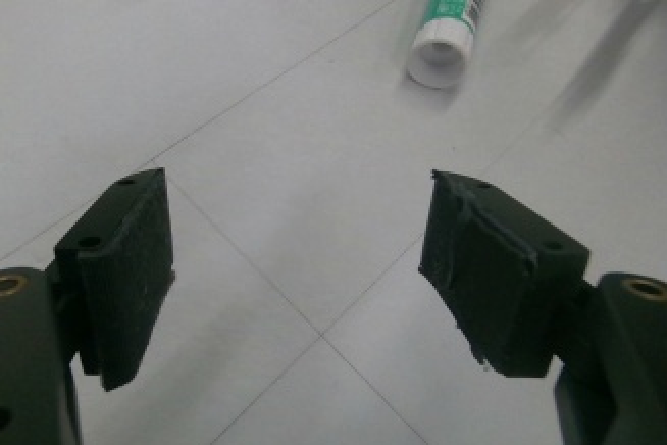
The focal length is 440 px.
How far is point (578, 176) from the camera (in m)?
0.18
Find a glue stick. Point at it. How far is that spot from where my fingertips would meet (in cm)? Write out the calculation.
Where the fingertips would meet: at (289, 225), depth ≈ 10.8 cm
Glue stick: at (441, 47), depth ≈ 18.3 cm
Ahead = object depth - fingertip depth = 18.3 - 10.8 = 7.5 cm
Right of the fingertips ≈ 6.7 cm
Down from the fingertips ≈ -7.7 cm
Straight-line distance = sqrt(ahead^2 + right^2 + down^2) = sqrt(7.5^2 + 6.7^2 + (-7.7)^2) = 12.7 cm
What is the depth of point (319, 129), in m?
0.18
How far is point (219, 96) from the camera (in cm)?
18.8
